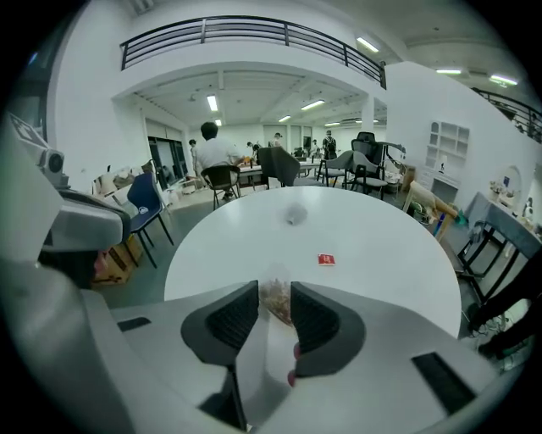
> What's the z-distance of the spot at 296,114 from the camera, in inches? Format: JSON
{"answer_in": 187}
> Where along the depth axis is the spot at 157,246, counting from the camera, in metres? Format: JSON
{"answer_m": 1.20}
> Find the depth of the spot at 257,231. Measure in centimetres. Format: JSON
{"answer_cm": 24}
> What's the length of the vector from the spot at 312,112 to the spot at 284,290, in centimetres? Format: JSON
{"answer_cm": 644}
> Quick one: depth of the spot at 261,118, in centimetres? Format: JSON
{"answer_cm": 484}
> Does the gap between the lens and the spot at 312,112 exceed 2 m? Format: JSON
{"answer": true}
